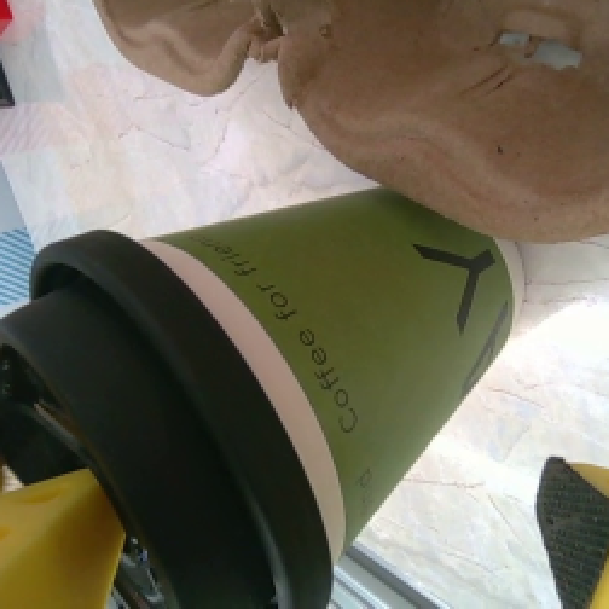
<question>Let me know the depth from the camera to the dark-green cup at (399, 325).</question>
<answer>3.9 inches</answer>
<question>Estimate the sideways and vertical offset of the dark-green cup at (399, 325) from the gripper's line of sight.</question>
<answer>right: 0.5 inches and up: 1.0 inches</answer>
